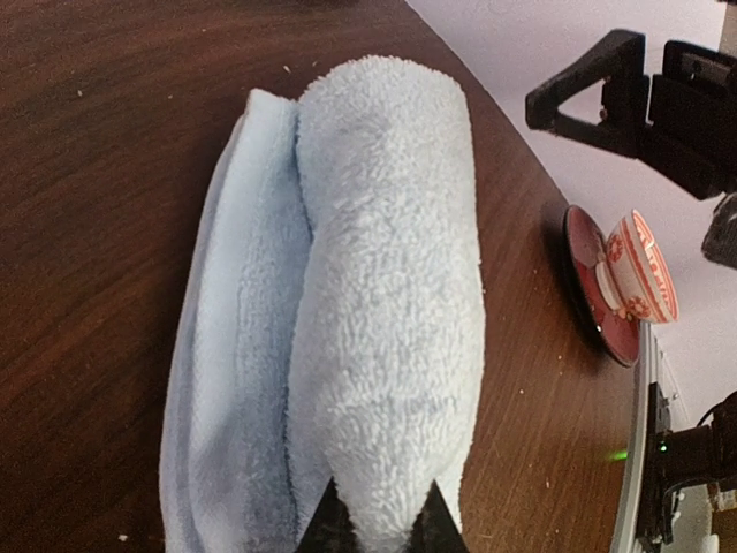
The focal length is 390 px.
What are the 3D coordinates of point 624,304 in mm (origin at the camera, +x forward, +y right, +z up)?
(307, 226, -15)

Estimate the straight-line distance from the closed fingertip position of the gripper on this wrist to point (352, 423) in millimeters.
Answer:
32

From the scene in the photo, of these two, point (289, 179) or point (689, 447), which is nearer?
point (289, 179)

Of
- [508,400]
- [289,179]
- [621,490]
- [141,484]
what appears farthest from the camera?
[621,490]

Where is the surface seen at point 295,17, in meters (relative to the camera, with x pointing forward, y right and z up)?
(0.202, -0.053, 0.172)

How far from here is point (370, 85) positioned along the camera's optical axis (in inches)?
4.38

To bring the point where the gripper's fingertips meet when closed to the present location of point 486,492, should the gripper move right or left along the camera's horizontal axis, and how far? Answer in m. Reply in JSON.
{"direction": "right", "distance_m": 0.048}

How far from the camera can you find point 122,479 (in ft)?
0.258

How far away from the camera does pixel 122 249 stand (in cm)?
10.1

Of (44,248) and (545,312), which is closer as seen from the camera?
(44,248)

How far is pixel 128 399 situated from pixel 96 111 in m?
0.103

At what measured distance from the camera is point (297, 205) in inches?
4.87

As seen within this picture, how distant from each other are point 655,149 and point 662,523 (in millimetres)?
349

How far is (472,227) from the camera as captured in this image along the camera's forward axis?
0.351 ft

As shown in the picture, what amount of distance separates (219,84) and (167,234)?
81mm

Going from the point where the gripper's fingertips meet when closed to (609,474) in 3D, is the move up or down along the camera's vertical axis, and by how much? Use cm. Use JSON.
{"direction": "down", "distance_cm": 9.1}

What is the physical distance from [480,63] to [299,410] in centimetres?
45.0

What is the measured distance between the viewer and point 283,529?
0.088m

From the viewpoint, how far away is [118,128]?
0.361ft

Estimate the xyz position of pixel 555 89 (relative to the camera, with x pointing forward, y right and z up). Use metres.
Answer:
(0.135, 0.073, 0.082)

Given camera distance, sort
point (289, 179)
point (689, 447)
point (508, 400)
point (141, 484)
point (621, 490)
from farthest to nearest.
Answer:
point (689, 447) → point (621, 490) → point (508, 400) → point (289, 179) → point (141, 484)

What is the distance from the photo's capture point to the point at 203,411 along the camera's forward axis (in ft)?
0.290

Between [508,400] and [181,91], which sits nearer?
[181,91]

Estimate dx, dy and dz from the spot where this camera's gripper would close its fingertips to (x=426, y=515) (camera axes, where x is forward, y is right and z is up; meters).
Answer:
(-0.025, 0.008, 0.008)

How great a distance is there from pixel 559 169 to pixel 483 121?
143 mm

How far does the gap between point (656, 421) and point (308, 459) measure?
1.370 feet

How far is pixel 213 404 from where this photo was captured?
0.091 metres
